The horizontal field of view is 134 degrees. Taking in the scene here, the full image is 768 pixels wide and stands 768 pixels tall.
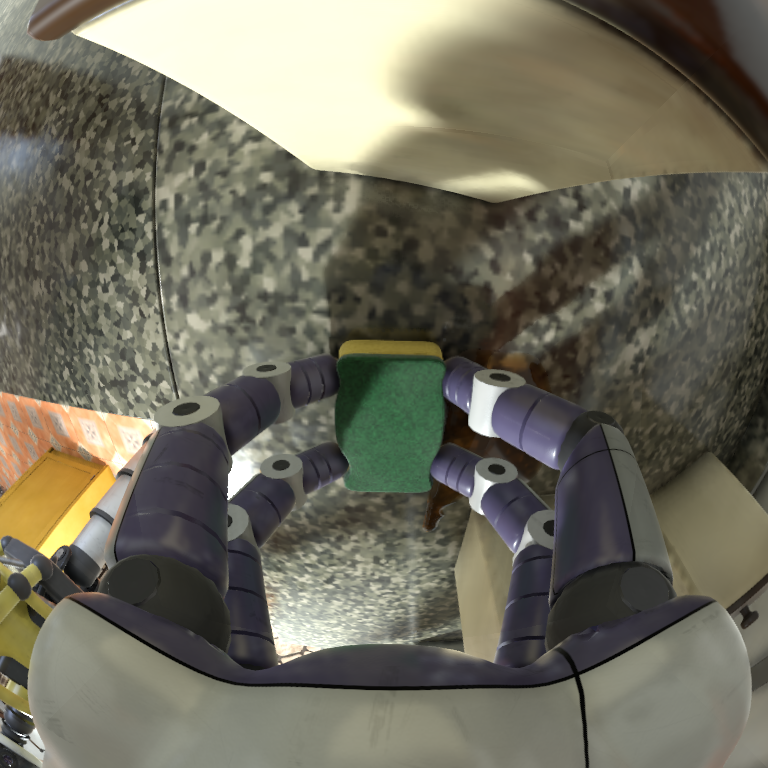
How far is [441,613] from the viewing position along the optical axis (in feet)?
1.169

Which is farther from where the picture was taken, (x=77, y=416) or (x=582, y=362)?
(x=77, y=416)

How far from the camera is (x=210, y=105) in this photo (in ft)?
0.427

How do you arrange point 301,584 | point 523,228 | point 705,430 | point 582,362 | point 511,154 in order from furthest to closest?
1. point 301,584
2. point 705,430
3. point 582,362
4. point 523,228
5. point 511,154

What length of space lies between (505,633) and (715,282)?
0.970 feet

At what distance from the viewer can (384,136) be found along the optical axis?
3.08 inches

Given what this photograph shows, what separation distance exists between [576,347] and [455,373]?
0.319ft

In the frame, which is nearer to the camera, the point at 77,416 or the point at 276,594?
the point at 276,594

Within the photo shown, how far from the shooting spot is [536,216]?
16.0 centimetres

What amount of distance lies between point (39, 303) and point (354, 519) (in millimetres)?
372

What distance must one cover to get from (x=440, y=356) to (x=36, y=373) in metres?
0.417

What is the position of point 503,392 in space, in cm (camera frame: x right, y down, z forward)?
(5.3, 0.4, 14.0)

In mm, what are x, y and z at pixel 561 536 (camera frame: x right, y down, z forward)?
(45, 39, 69)

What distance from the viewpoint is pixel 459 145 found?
0.074 m

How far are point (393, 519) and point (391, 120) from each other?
274mm

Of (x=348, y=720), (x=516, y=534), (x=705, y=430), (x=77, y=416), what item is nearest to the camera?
(x=348, y=720)

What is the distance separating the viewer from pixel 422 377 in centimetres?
17.3

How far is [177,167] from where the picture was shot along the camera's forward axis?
147mm

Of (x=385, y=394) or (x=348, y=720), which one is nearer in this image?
(x=348, y=720)

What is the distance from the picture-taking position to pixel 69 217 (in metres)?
0.153

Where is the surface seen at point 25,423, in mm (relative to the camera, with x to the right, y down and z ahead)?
(-2813, 310, 1450)

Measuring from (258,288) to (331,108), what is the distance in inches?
5.55

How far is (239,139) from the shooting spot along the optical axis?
0.468 ft
